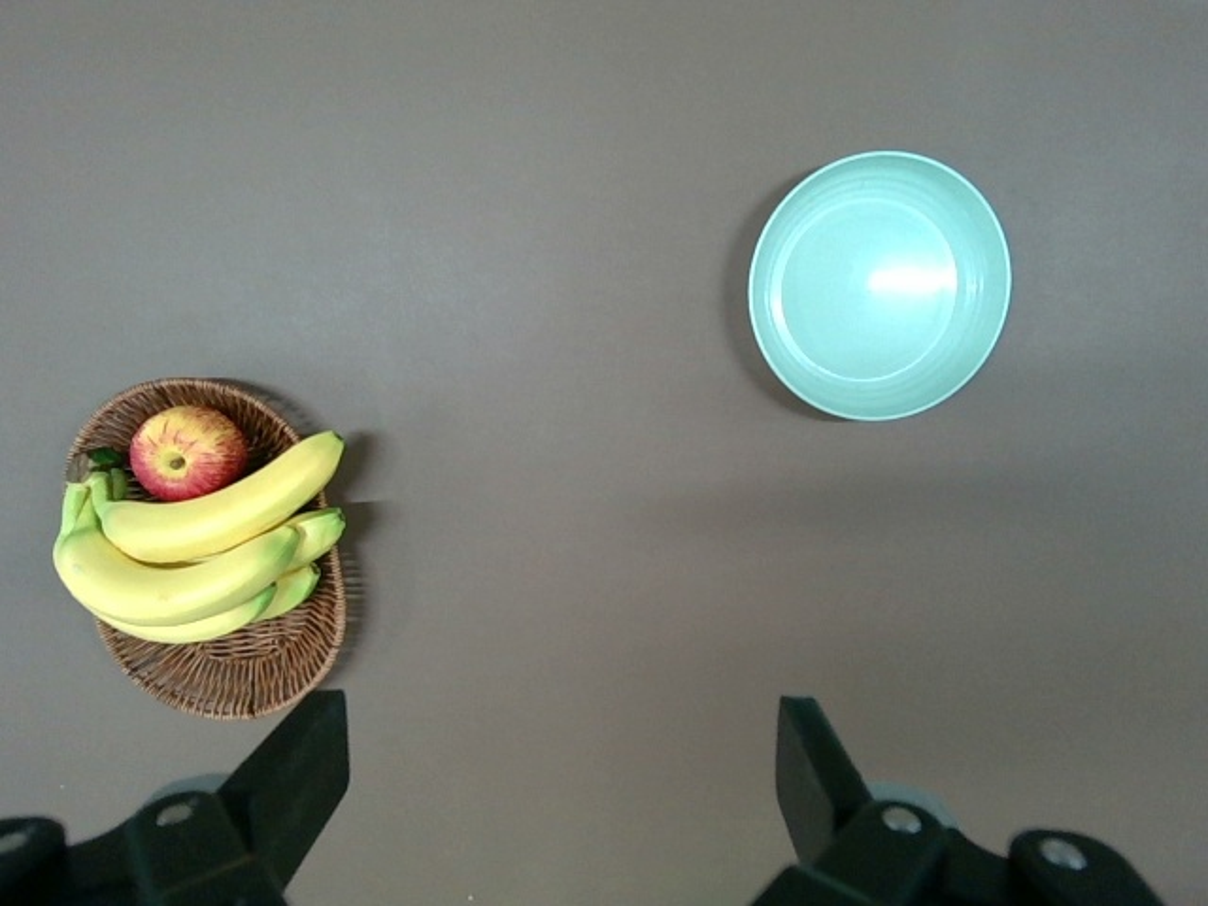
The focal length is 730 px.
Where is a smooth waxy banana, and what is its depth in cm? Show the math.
Pixel: (202, 527)
Edges: (105, 524), (326, 483)
Size in the image = √((326 − 105)² + (524 − 483)²) = 225 px
True size ≈ 15.2 cm
Depth = focal length × true size / size in the image = 730 × 15.2 / 225 = 49.3 cm
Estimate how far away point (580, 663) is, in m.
0.620
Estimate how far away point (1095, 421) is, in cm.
58.9
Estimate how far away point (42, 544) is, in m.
0.600
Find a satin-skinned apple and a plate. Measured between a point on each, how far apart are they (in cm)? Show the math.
Satin-skinned apple: at (185, 452), depth ≈ 51.7 cm
Plate: at (882, 259), depth ≈ 56.3 cm
Gap across the image ≈ 53.4 cm
Depth gap = 56.3 − 51.7 = 4.6 cm
Straight-line distance = √(gap across the image² + depth gap²) = √(53.4² + 4.6²) = 53.6 cm
